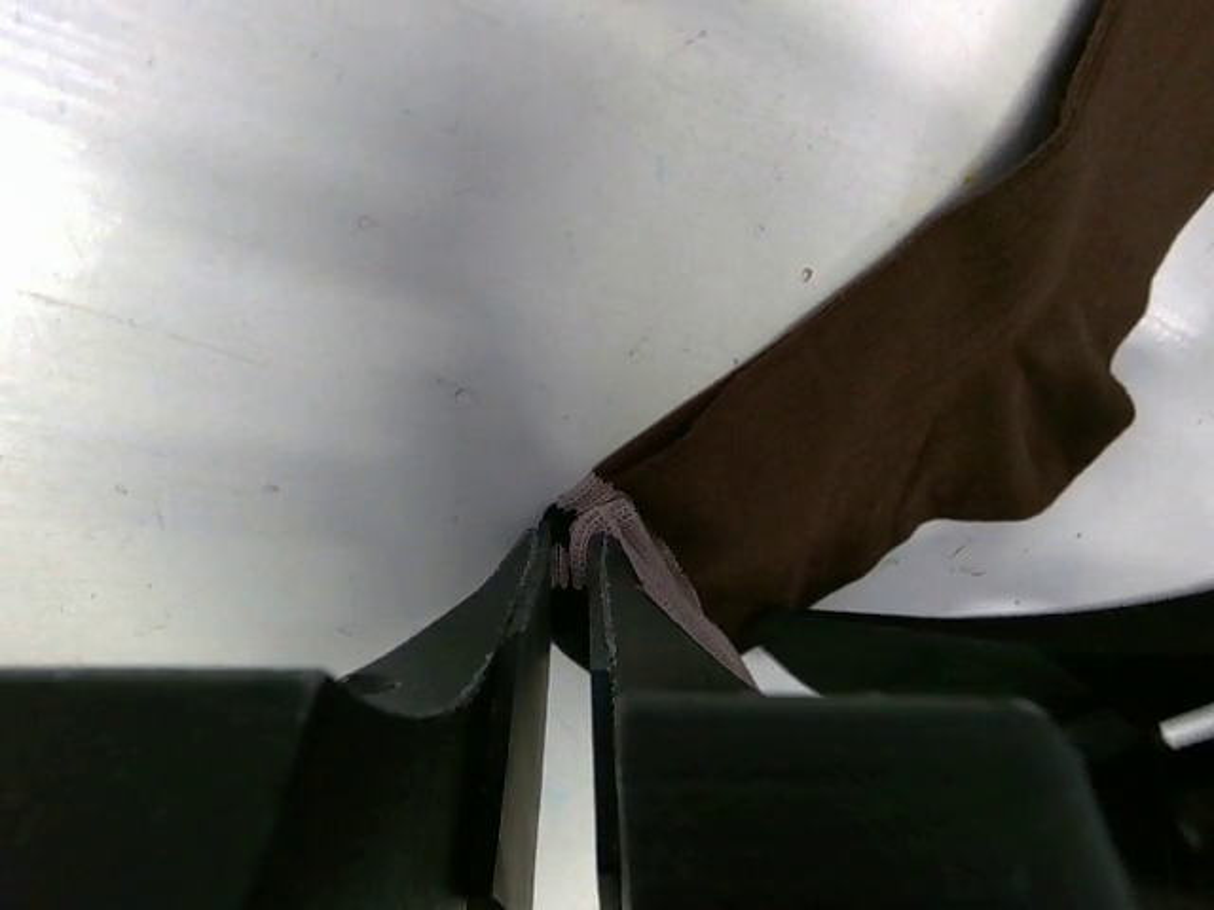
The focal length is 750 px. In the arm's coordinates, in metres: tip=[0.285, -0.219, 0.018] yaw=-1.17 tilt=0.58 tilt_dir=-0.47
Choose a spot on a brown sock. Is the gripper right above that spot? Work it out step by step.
Brown sock: at (951, 389)
Going straight down, the gripper lands at: (566, 537)
Offset right in the picture ≈ 0.100 m
Offset up in the picture ≈ 0.016 m
Picture right, in the arm's axes = (cos(yaw), sin(yaw)) = (cos(-1.17), sin(-1.17)) = (0.390, -0.921)
Picture up, in the arm's axes = (-sin(yaw), cos(yaw)) = (0.921, 0.390)
Move = offset right × picture right + offset up × picture up = 0.100 × (0.390, -0.921) + 0.016 × (0.921, 0.390) = (0.054, -0.086) m
Target = tip + move = (0.285, -0.219) + (0.054, -0.086) = (0.339, -0.305) m
Distance to move = √(0.054² + (-0.086)²) = 0.102 m
Lined up (within 0.02 m)? 0.102 ≥ 0.02, so no
